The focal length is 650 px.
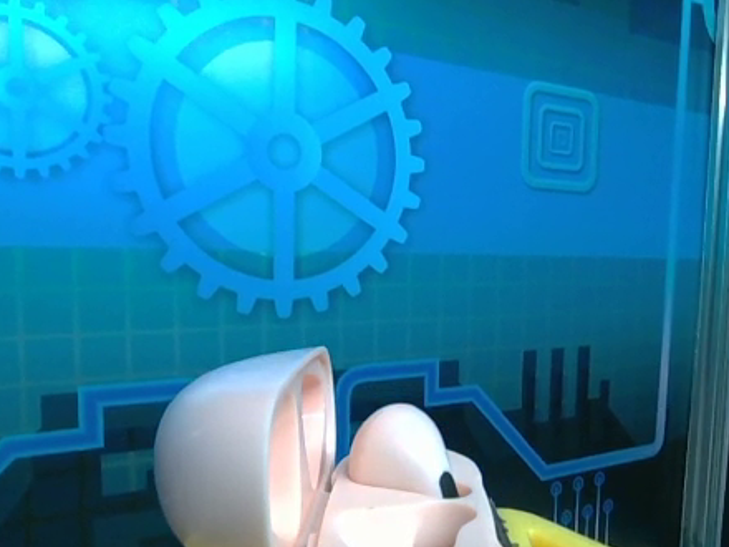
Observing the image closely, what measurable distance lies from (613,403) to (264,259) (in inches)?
19.18

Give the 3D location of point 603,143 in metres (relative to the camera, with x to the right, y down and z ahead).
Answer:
(0.284, -0.154, 0.761)

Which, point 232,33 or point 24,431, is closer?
point 24,431

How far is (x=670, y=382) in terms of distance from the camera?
2.738 ft

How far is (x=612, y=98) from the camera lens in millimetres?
763

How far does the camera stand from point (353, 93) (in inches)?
23.95

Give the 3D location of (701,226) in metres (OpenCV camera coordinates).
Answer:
(0.454, -0.064, 0.850)

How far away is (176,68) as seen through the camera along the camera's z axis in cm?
53.4

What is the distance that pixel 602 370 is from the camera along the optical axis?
77.4cm

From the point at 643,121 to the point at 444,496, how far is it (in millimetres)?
817

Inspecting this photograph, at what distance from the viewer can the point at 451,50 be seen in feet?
2.155

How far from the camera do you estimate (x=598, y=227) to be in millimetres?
763

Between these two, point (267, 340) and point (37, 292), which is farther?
point (267, 340)

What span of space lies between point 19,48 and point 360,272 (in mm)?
322

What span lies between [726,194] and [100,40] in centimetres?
75.1

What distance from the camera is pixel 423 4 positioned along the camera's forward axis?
2.098 feet

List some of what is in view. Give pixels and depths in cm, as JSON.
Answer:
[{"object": "seated earbud", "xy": [393, 451], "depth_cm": 8.0}]

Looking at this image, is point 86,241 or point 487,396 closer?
point 86,241
